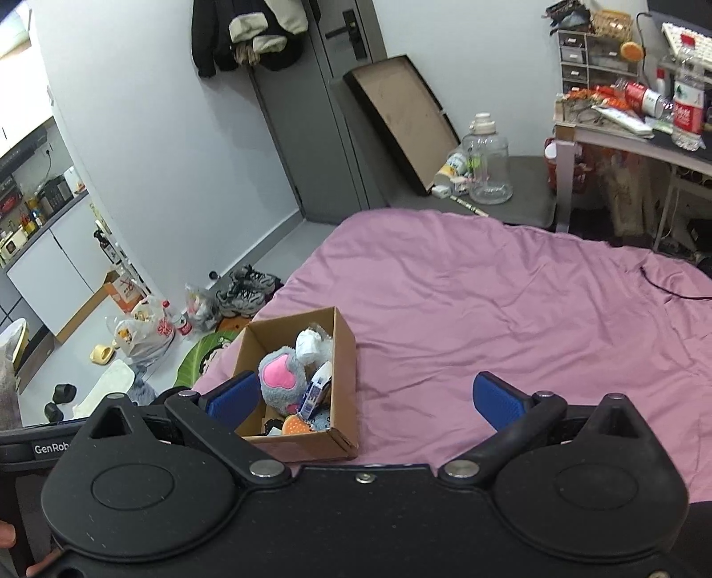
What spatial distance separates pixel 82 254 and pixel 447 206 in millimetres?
2503

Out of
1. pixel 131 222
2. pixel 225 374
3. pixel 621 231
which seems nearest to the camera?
pixel 225 374

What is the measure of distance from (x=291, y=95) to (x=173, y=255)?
3.064 feet

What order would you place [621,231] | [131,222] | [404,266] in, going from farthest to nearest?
[131,222] > [621,231] > [404,266]

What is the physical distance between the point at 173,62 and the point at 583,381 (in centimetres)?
174.5

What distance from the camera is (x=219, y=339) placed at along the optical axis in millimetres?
1338

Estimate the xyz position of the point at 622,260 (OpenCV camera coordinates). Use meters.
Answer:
(0.483, -0.060, 0.485)

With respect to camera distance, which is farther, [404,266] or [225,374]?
[404,266]

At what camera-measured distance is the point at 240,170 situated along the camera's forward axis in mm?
1518

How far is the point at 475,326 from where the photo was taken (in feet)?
1.639

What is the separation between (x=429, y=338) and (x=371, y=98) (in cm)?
66.0

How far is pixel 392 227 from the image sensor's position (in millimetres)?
752

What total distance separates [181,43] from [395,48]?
97.4 cm

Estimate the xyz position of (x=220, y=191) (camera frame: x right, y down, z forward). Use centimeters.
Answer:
(-70.7, -49.3, 146.1)

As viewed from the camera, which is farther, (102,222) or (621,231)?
(102,222)

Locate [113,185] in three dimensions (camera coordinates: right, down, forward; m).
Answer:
(-1.036, -0.439, 1.023)

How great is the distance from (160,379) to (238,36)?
4.786 feet

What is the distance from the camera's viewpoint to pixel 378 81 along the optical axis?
2.789 ft

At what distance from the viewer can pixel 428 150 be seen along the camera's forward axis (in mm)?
947

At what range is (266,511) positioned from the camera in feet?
0.147

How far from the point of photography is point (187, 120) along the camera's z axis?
1200mm

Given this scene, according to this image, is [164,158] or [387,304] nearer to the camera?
[387,304]

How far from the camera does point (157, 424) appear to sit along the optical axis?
75 mm
